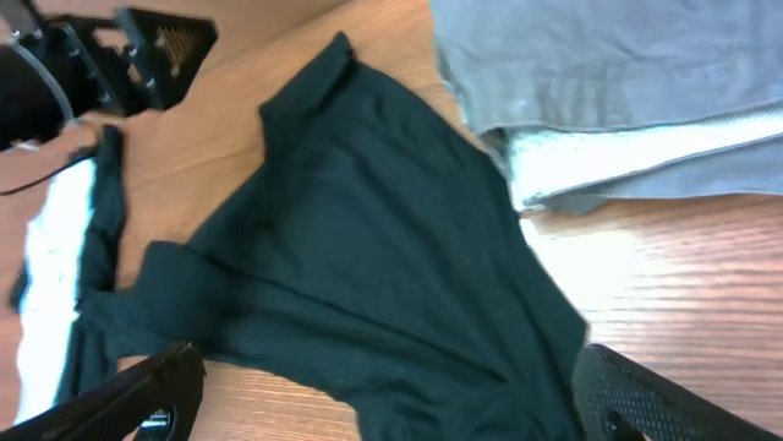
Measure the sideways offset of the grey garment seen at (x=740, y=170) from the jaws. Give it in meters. Right 0.210 m
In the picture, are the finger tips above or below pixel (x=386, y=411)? Above
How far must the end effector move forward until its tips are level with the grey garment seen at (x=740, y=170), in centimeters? ~15.6 cm
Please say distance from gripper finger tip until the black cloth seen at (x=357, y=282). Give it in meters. ~0.333 m
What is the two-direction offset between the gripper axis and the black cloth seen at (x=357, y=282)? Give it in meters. Left 0.034 m and down 0.167 m
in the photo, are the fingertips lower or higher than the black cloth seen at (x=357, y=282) Lower
